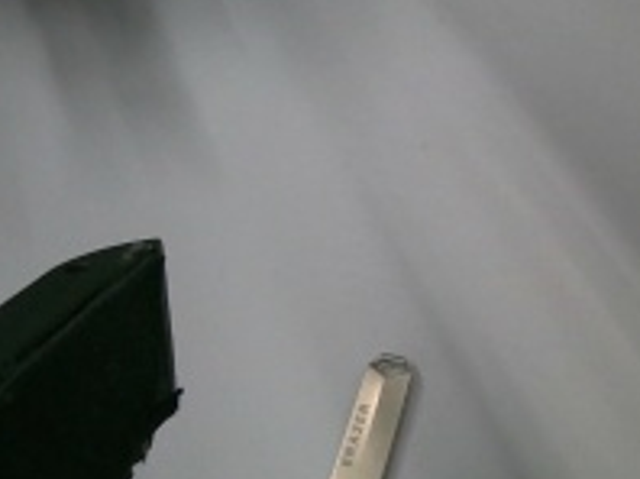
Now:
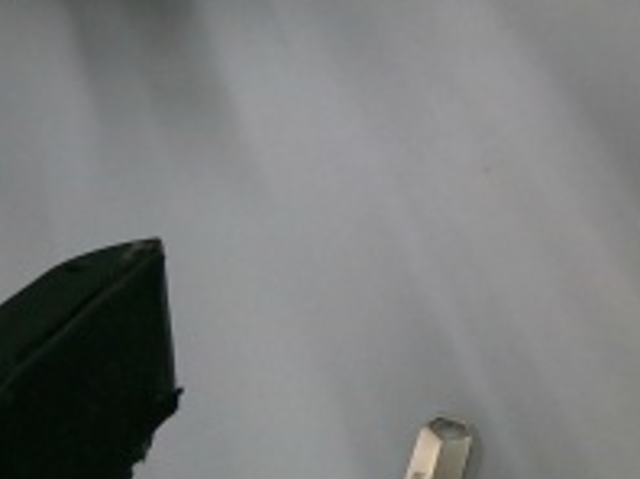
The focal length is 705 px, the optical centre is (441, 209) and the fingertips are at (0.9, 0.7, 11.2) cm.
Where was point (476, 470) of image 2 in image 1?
[417, 403]
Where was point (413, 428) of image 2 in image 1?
[361, 373]
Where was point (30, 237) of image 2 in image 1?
[17, 243]
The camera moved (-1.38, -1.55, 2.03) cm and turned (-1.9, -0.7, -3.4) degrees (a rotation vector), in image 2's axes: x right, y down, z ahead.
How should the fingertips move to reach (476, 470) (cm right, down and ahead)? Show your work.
In image 1: (417, 403)
Lens distortion: small
Corrected for the turn = (417, 403) rotated by (1.9, 0.7, 3.4) degrees = (415, 377)
Shift in y = 377 - 470 = -93 px
Pixels from centre = 377 - 209 = 168 px
Depth = (focal length · move down - pixels from centre · move ahead) / shift = (705 · (-1.55) - 168 · 2.03) / (-93) = (-1092.75 - 341.04) / (-93) = -1433.79 / (-93) = 15.4 cm
Right of the camera = (x - centre x) · depth / focal length = (476 - 441) · 15.4 / 705 = 0.8 cm
Down from the camera = (y - centre y) · depth / focal length = (470 - 209) · 15.4 / 705 = 5.7 cm
From the fingertips = (right, down, depth) - fingertips = (0.8, 5.7, 15.4) - (0.9, 0.7, 11.2) = (-0.1, 5.0, 4.2) cm
Between the fingers? no
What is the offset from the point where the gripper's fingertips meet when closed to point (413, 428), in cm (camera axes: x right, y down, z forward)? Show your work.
In image 1: (361, 373)
Lens distortion: small
Corrected for the turn = (361, 373) rotated by (1.9, 0.7, 3.4) degrees = (361, 344)
Shift in y = 344 - 428 = -84 px
Pixels from centre = 344 - 209 = 135 px
Depth = (focal length · move down - pixels from centre · move ahead) / shift = (705 · (-1.55) - 135 · 2.03) / (-84) = (-1092.75 - 274.05) / (-84) = -1366.8 / (-84) = 16.3 cm
Right of the camera = (x - centre x) · depth / focal length = (413 - 441) · 16.3 / 705 = -0.6 cm
Down from the camera = (y - centre y) · depth / focal length = (428 - 209) · 16.3 / 705 = 5.1 cm
From the fingertips = (right, down, depth) - fingertips = (-0.6, 5.1, 16.3) - (0.9, 0.7, 11.2) = (-1.5, 4.4, 5.1) cm
Between the fingers? no
